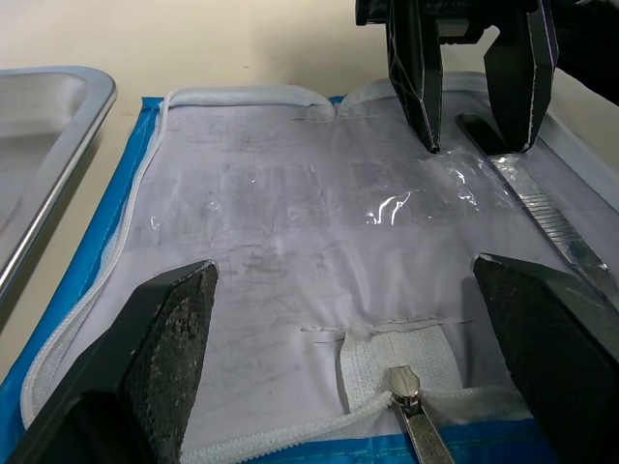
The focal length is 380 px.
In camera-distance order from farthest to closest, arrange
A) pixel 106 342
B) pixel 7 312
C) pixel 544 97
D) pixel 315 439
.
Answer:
1. pixel 544 97
2. pixel 7 312
3. pixel 315 439
4. pixel 106 342

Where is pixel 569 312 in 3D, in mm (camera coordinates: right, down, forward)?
(44, 14, 65)

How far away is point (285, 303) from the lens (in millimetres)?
106

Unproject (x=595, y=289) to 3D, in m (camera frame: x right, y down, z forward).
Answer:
(0.078, 0.016, 0.103)

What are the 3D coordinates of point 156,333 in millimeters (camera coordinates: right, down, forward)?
(-27, 18, 64)

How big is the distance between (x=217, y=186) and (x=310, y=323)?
0.225 ft

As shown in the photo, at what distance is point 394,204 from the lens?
0.130 m

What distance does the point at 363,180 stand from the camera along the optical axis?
0.460 feet

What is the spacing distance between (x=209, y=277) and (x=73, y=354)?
0.135 feet

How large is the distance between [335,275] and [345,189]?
0.124 ft

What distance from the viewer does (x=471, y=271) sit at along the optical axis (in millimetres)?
109

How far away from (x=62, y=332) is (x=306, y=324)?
60 millimetres

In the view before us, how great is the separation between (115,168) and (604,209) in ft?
0.599

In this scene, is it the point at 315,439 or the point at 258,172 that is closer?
the point at 315,439

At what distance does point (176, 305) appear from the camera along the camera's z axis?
7.3 centimetres

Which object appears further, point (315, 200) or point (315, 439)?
point (315, 200)

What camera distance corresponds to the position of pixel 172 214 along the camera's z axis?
0.133 m

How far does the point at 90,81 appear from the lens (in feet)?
0.598

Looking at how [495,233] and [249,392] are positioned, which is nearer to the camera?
[249,392]

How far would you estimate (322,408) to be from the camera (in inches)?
3.38

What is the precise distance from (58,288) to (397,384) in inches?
3.80

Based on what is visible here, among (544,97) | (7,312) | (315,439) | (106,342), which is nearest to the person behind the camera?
(106,342)

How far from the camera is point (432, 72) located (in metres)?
0.128
